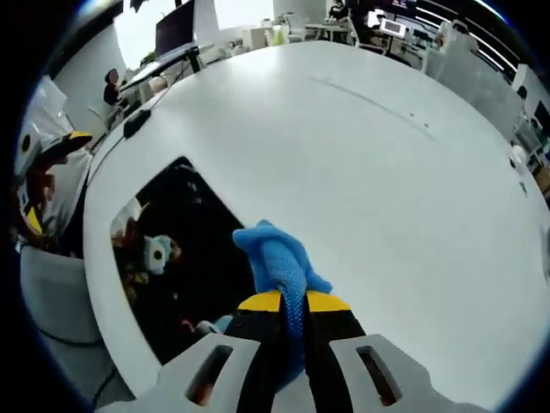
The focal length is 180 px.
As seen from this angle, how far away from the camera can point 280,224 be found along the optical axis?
0.16 meters

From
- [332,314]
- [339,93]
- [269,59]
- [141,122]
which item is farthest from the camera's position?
[269,59]

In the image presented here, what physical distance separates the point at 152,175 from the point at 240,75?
349 millimetres

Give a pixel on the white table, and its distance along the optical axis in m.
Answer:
(388, 163), 0.187 m

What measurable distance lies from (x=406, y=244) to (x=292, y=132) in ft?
0.61

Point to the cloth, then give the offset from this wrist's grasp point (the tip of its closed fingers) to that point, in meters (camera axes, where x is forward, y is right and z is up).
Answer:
[278,258], offset (-0.013, -0.016, 0.025)

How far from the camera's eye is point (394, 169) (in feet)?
0.60

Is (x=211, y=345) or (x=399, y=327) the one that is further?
(x=399, y=327)

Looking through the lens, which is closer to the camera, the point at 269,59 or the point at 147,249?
the point at 147,249

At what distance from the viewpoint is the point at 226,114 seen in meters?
0.26

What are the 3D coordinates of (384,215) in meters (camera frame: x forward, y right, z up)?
(0.156, 0.094, -0.004)

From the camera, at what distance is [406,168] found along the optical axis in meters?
0.18

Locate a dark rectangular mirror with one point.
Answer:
(186, 250)

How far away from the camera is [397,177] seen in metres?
0.18

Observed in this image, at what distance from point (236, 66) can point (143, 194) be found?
495mm

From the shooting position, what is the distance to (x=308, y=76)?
32.5 centimetres

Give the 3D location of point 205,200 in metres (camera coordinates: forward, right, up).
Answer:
(0.172, -0.082, 0.011)

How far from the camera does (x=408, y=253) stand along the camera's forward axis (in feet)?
0.45

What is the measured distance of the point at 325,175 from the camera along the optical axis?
0.597 feet

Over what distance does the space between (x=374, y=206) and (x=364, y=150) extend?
8.0 cm
